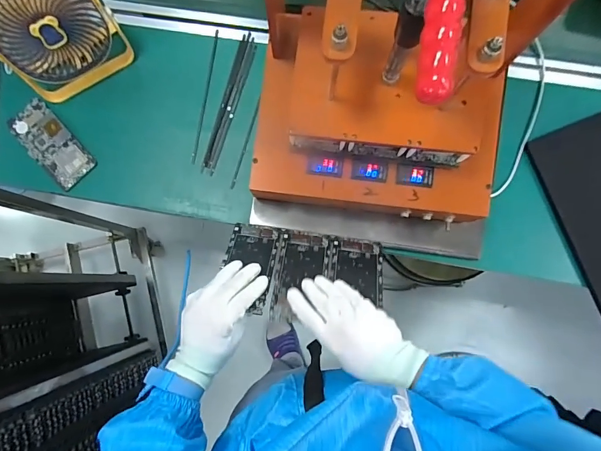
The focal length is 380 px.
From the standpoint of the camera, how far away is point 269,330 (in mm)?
1249

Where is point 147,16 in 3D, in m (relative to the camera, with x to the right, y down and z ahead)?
(-0.254, -0.341, 0.637)

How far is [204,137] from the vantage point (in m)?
0.613

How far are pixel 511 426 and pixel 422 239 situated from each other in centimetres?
28.5

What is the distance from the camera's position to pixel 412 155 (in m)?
0.515

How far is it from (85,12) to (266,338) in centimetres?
98.5

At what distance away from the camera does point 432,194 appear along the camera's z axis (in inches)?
20.39

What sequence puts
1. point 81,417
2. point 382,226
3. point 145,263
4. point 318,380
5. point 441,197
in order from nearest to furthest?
point 318,380 < point 441,197 < point 382,226 < point 81,417 < point 145,263

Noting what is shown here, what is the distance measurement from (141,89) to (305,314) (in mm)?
462

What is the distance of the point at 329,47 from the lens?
364 mm

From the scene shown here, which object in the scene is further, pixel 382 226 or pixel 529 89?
pixel 529 89

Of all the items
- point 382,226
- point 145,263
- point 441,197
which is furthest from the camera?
point 145,263

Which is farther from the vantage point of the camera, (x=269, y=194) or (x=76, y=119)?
(x=76, y=119)

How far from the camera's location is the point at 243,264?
1.669 feet

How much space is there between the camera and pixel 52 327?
3.123 feet

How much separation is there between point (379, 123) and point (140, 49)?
0.427 m

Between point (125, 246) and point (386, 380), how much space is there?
1038 millimetres

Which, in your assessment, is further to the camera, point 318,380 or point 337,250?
point 337,250

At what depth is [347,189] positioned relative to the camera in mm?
516

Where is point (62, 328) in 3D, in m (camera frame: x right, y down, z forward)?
(-0.664, 0.288, 0.987)

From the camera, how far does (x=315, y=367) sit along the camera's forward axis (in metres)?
0.491

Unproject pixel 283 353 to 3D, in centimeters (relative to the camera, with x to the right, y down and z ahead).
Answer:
(-6.0, 43.1, 122.5)

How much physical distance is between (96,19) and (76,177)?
23.9 centimetres
